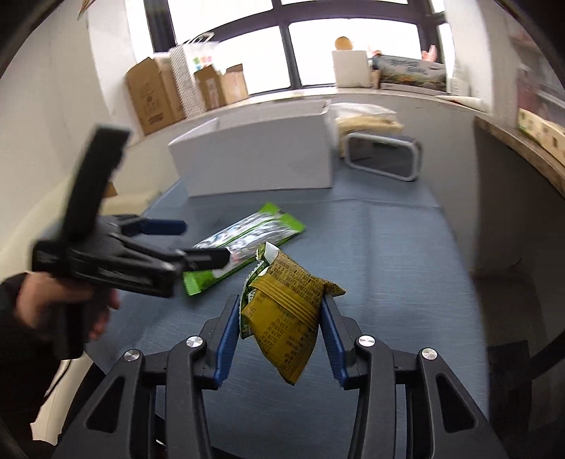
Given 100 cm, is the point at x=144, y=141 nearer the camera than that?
Yes.
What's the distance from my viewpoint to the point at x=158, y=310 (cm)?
20.4
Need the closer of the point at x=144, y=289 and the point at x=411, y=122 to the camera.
point at x=144, y=289
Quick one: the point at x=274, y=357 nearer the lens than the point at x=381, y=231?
Yes.
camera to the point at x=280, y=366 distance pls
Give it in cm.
9.8
